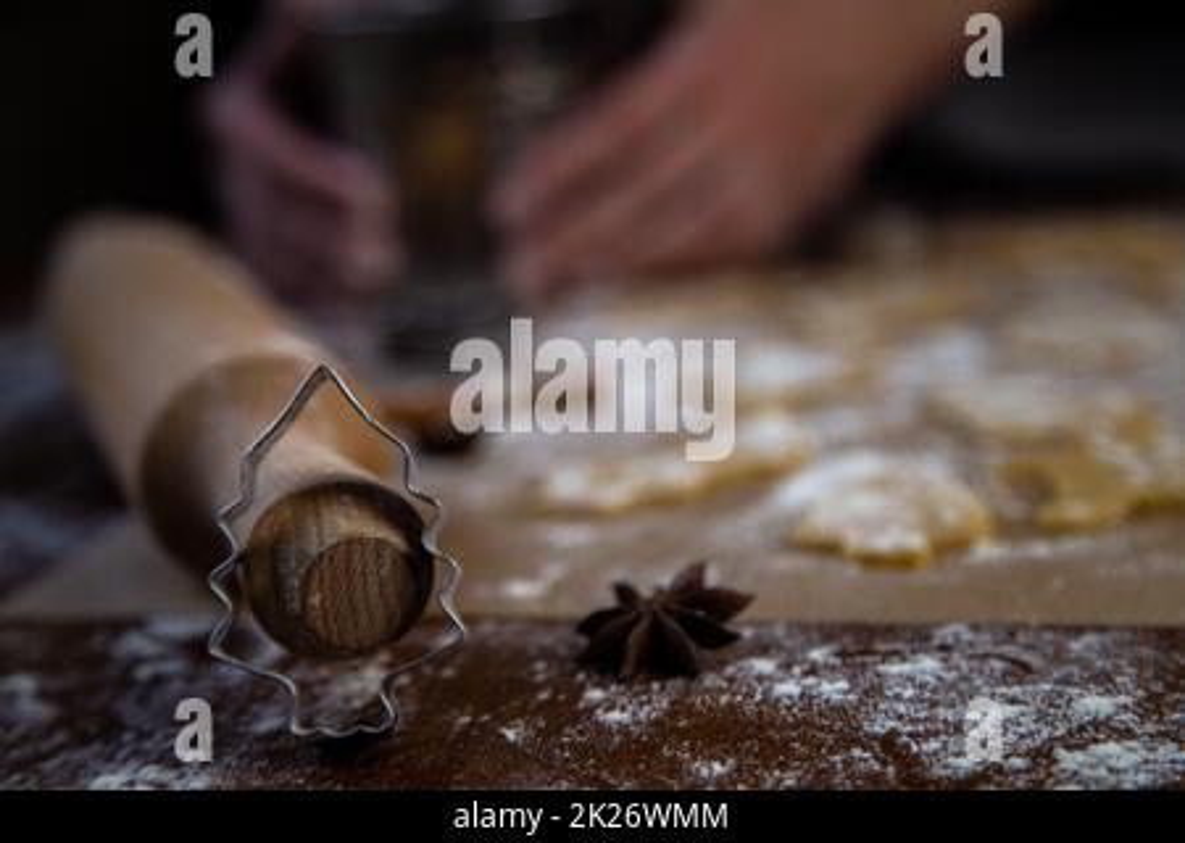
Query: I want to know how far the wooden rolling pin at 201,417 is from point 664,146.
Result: roughly 349 mm
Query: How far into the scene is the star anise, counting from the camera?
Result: roughly 427 mm
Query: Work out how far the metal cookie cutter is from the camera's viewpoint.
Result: roughly 390 mm
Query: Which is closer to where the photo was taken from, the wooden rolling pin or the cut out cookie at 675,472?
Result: the wooden rolling pin
